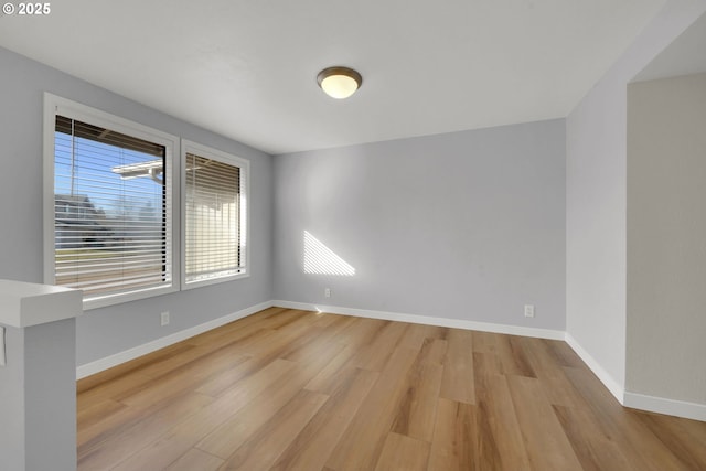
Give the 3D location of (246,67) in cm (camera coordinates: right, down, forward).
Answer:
(-82, -128, 215)

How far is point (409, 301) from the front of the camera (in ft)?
12.1

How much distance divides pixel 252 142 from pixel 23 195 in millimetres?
2342

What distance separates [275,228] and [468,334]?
313 centimetres

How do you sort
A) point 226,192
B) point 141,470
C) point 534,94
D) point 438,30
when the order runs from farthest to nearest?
point 226,192, point 534,94, point 438,30, point 141,470

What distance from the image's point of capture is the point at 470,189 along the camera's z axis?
134 inches

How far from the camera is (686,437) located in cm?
163

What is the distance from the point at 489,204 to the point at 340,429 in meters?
2.81

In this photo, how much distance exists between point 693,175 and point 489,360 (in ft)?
6.42

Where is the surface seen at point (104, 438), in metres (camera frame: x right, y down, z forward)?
(-1.43, 1.16, 1.61)

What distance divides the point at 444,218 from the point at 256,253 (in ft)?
8.91

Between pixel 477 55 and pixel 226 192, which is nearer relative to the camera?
pixel 477 55

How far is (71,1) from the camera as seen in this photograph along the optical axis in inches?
60.3

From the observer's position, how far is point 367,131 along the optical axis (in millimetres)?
3482

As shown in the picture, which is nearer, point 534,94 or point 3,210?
point 3,210

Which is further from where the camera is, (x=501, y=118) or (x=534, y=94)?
(x=501, y=118)

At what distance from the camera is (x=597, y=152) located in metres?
2.34

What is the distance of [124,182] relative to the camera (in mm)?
2623

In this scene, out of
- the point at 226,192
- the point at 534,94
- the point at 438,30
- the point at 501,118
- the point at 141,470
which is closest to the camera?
the point at 141,470

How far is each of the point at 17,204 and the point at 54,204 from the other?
0.19 metres

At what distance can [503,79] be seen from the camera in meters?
2.30

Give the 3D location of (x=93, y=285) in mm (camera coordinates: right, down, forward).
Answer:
(-2204, 421, 2381)

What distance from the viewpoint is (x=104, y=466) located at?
4.66 feet
